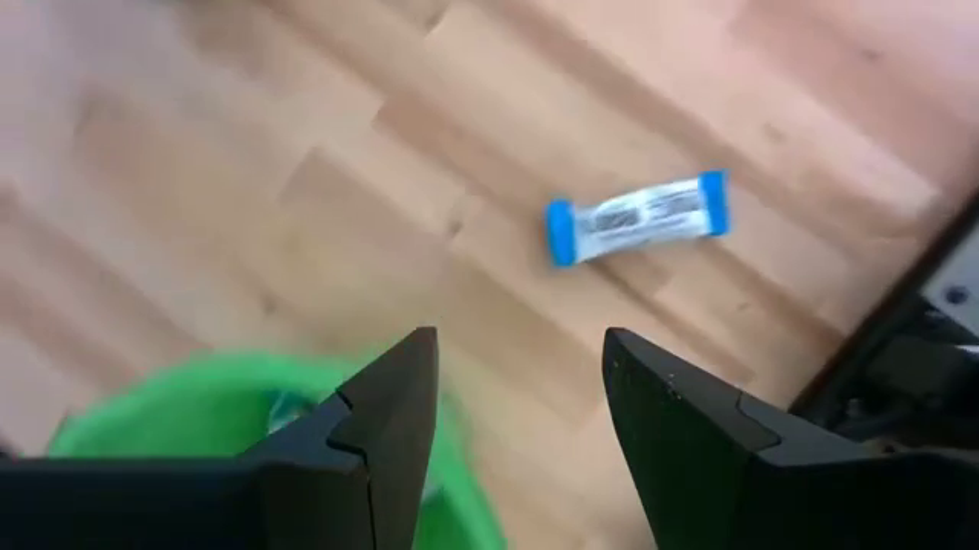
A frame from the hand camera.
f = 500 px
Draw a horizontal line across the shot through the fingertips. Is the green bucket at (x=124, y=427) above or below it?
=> below
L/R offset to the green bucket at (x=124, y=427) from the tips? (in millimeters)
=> 130 left
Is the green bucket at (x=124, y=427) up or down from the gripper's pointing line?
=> down
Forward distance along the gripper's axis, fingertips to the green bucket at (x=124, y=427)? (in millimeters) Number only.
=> 39
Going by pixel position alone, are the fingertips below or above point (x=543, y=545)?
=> above
